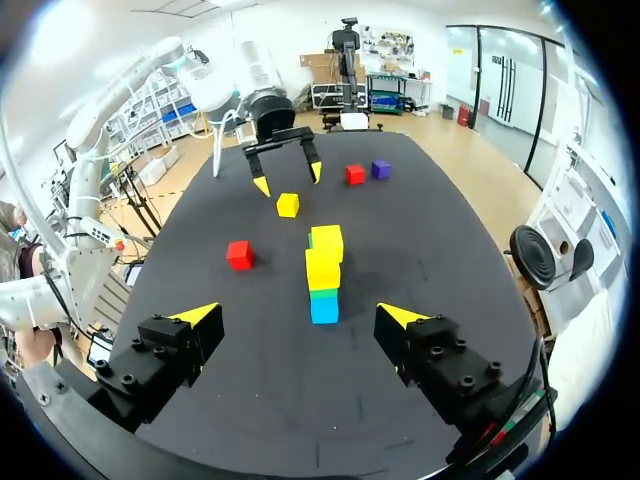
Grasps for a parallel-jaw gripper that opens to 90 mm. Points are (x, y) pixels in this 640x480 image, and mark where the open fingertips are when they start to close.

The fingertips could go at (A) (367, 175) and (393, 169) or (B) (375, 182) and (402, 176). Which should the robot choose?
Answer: A

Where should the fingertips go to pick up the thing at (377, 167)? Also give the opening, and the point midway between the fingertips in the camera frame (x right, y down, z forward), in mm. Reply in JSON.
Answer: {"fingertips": [[367, 170], [394, 174]], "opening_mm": 61, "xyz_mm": [166, -135, 439]}

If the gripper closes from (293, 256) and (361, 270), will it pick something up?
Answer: Yes

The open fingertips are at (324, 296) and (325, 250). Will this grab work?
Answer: No

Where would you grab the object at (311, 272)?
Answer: [[298, 269], [351, 273]]

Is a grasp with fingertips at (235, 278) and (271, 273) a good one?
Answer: No

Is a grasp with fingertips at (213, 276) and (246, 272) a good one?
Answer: No

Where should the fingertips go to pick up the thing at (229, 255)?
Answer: [[218, 268], [267, 250]]

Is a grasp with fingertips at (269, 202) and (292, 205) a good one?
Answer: No

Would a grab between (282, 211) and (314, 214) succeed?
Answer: No

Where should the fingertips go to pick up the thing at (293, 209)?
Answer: [[274, 208], [303, 209]]

